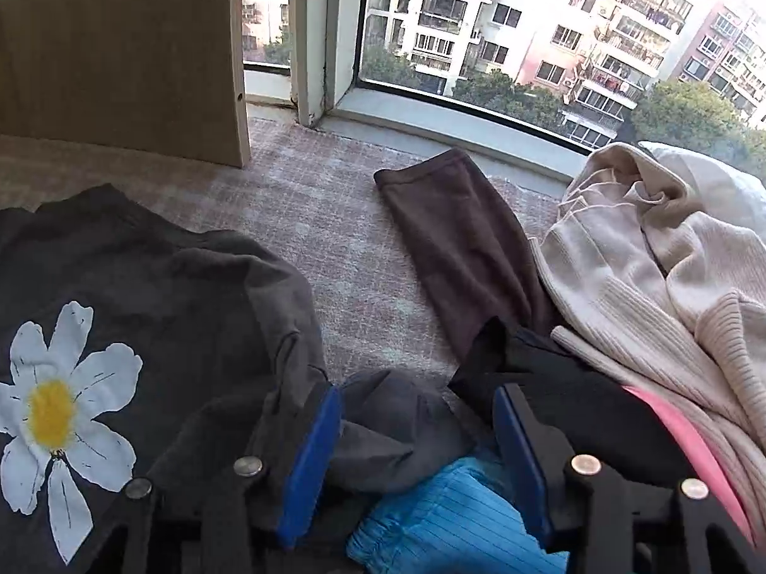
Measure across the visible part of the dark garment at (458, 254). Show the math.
True size ≈ 9.4 cm
Edges: (416, 273), (520, 227)
Size in the image = sqrt((520 - 416)^2 + (273 - 227)^2) = 114 px
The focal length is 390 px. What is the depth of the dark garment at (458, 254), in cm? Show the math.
Depth = focal length * true size / size in the image = 390 * 9.4 / 114 = 32.2 cm
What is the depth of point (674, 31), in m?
0.252
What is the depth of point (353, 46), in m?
0.331
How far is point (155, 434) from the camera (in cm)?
21.0
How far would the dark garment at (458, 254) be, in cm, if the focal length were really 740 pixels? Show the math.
Depth = focal length * true size / size in the image = 740 * 9.4 / 114 = 61.0 cm
